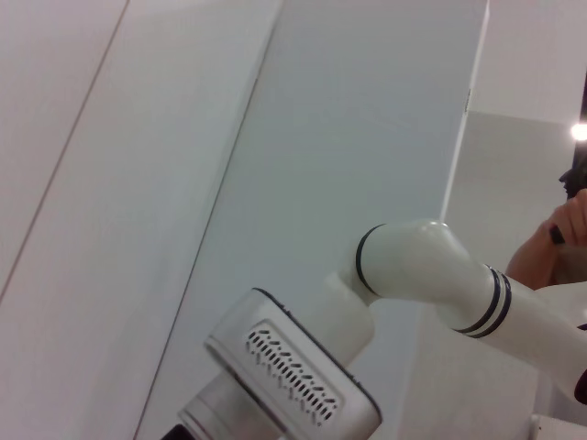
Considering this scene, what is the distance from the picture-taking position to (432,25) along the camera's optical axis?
40.09 inches

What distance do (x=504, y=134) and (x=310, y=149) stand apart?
1.368 m

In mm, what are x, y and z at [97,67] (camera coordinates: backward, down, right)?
(-643, -177, -216)

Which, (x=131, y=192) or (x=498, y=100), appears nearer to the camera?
(x=131, y=192)

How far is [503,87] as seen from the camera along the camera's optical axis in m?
2.142

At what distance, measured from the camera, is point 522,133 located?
2071 mm

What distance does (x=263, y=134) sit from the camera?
3.270 feet

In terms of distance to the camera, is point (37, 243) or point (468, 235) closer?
point (37, 243)

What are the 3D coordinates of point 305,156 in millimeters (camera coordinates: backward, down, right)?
(-968, -115, 32)

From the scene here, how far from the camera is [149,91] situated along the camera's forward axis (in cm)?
74.0

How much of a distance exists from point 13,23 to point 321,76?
1.947 feet

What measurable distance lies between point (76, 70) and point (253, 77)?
459 mm

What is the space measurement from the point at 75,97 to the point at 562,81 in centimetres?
196.5

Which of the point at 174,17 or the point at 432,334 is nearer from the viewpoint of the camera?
the point at 174,17

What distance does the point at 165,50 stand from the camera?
0.759m

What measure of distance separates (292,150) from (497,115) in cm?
140.3

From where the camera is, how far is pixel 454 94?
964 mm

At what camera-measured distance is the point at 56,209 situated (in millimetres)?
617

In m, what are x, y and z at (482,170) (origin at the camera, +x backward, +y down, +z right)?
(-2.072, -0.194, 0.720)

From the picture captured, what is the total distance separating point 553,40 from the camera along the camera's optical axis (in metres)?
2.141

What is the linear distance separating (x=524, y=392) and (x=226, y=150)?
1236 mm

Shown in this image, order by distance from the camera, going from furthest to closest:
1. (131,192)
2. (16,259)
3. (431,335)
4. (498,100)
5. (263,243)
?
(498,100) → (431,335) → (263,243) → (131,192) → (16,259)

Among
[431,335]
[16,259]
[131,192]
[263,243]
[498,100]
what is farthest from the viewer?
[498,100]
